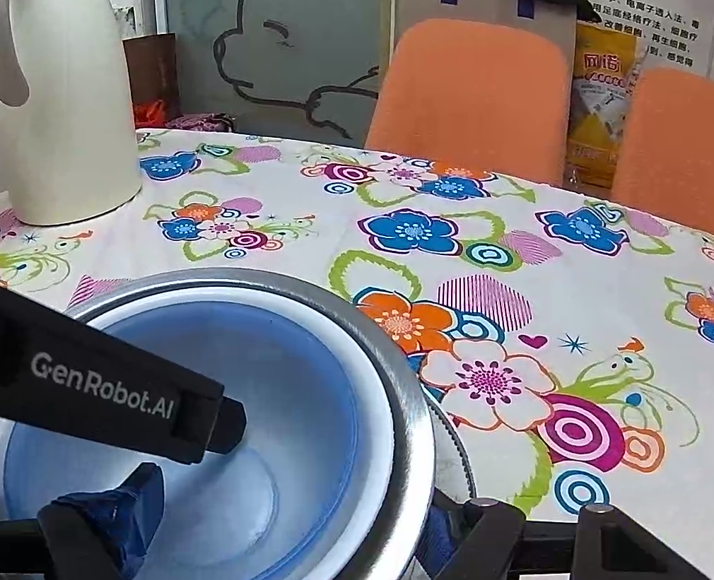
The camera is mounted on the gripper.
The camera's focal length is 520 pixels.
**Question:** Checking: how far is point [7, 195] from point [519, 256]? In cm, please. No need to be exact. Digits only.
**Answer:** 49

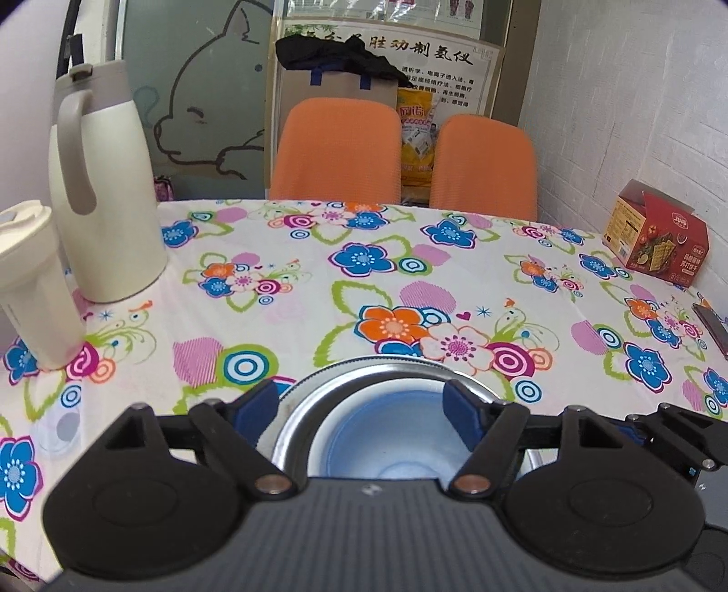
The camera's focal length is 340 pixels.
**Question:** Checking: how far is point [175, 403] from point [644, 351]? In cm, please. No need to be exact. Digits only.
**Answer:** 53

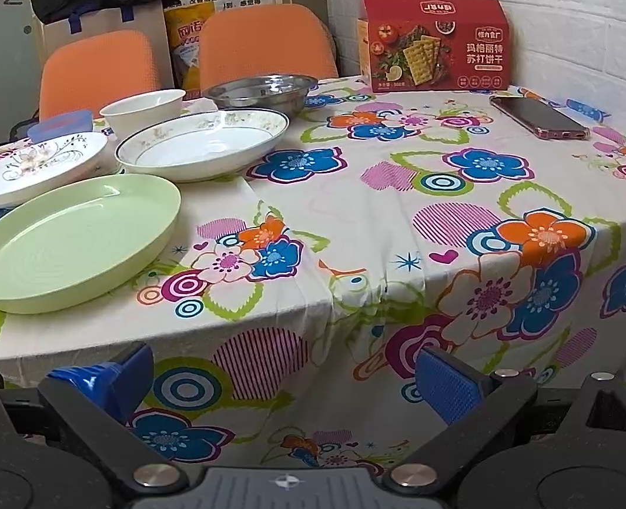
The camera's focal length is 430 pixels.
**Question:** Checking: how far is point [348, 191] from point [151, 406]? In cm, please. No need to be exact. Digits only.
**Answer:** 22

